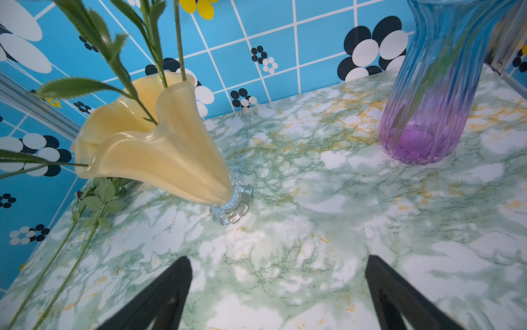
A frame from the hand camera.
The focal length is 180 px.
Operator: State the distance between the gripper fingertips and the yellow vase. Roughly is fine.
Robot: 162 mm from the fingertips.
